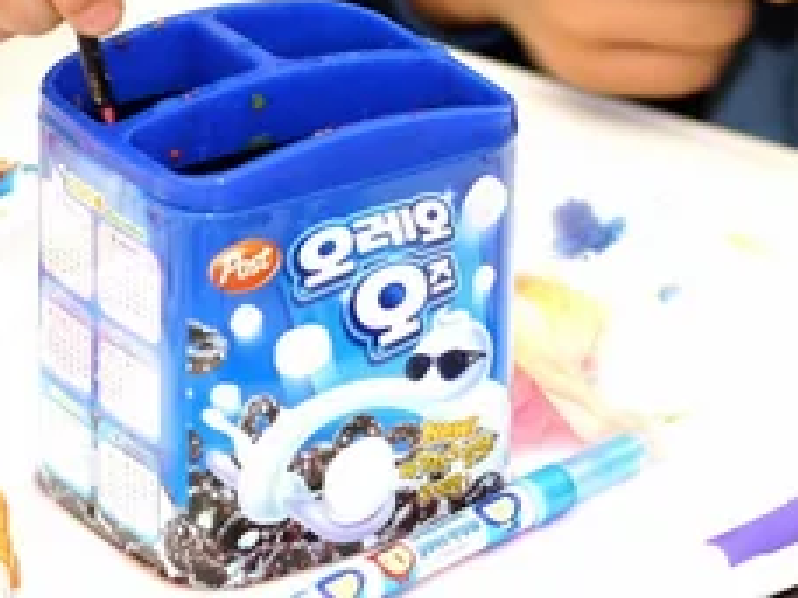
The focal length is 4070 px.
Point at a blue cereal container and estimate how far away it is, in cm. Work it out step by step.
Location: (271, 288)
Edge pixels: (236, 582), (313, 1)
Apparent span = sqrt((313 - 236)^2 + (582 - 1)^2) = 586 px
Physical span ≈ 12.4 cm
Distance from the camera = focal length * physical span / apparent span = 4070 * 12.4 / 586 = 86.1 cm
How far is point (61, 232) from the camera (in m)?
0.866
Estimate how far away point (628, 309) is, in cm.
97.1
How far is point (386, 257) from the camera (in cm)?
85.5
